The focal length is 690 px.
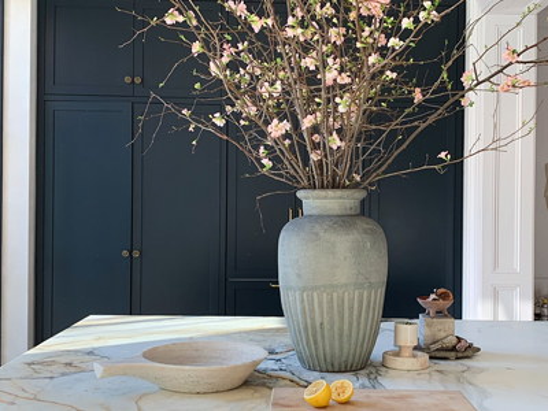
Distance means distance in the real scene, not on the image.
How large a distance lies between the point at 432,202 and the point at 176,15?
2.77 m

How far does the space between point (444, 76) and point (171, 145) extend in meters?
2.80

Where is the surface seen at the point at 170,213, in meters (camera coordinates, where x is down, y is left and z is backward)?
(0.04, 0.59, -3.99)

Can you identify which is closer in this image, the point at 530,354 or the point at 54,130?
the point at 530,354

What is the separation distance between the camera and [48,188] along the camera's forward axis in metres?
4.00

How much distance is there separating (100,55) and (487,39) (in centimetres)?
215

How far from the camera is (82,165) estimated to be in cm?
399

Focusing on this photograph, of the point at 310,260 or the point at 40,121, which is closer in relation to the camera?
the point at 310,260

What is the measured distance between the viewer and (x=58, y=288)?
13.2 ft

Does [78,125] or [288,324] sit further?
[78,125]

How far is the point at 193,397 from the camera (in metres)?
1.20

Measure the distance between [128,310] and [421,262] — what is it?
1703 millimetres

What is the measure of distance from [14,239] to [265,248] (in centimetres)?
139

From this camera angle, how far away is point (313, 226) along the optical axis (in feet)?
4.48

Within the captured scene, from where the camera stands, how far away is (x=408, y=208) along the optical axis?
394 centimetres

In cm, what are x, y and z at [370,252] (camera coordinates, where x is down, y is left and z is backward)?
(9, -19, -135)

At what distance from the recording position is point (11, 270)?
155 inches

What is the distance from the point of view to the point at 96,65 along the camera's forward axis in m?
3.98

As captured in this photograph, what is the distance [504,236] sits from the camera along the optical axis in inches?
145

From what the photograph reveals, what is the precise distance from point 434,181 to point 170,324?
2.39m

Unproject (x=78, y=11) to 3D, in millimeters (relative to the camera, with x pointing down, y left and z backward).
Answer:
(-1097, 1101, -3982)
